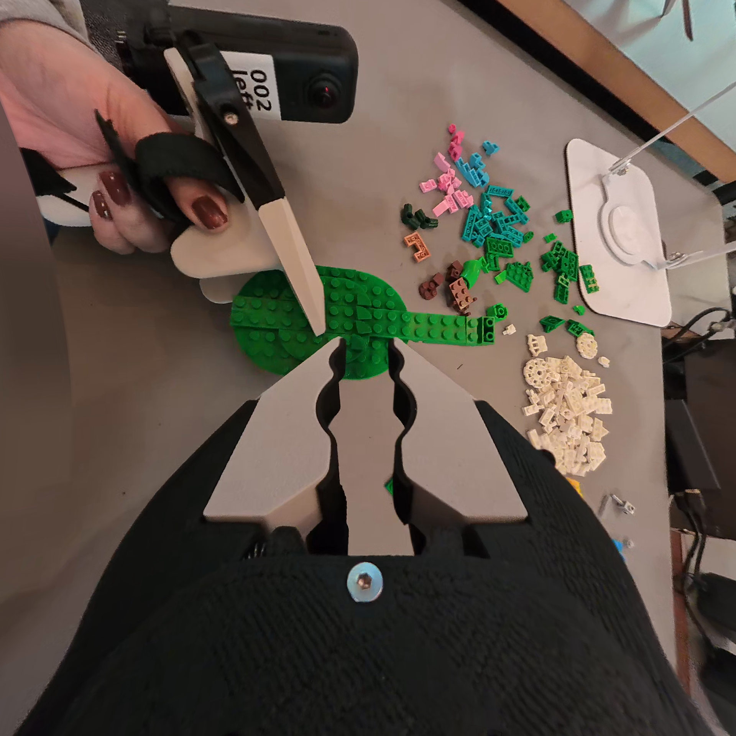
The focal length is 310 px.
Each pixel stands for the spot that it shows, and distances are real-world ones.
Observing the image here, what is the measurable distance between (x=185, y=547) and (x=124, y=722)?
0.077ft

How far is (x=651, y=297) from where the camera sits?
386mm

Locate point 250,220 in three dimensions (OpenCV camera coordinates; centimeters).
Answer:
(-5.7, -7.2, 15.1)

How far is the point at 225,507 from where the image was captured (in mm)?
65

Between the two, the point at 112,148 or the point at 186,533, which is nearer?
the point at 186,533

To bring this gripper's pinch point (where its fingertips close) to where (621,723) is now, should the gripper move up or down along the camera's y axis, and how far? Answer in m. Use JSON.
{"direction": "down", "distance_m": 0.056}

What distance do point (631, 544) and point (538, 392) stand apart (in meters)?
0.183

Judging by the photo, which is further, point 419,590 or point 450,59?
point 450,59

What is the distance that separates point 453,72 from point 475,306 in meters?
0.258

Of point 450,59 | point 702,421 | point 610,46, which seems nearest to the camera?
point 450,59

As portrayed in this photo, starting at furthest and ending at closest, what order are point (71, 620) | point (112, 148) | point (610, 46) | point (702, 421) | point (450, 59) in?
point (702, 421) > point (610, 46) > point (450, 59) > point (71, 620) > point (112, 148)

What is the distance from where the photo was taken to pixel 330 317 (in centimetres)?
16.6

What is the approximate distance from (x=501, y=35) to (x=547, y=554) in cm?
54.0

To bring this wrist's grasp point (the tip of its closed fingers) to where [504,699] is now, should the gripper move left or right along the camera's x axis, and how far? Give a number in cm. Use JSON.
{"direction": "right", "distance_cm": 1.8}

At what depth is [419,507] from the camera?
2.77 inches

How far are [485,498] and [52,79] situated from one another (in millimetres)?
221

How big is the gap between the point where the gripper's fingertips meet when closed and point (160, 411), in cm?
13.4

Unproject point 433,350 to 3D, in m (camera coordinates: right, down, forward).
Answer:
(0.056, -0.015, 0.263)

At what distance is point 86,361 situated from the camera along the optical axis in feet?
0.578

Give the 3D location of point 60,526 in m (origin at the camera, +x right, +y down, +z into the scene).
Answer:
(-0.160, 0.082, 0.161)

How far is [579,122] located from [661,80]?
0.378 ft

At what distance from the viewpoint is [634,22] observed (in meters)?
0.393

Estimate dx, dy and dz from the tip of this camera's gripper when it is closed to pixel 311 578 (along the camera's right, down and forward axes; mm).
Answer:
(-9, 48, -103)

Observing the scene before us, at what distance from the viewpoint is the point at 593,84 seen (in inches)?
17.42

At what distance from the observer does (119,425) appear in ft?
0.581

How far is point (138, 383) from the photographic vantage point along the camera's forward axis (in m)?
0.184
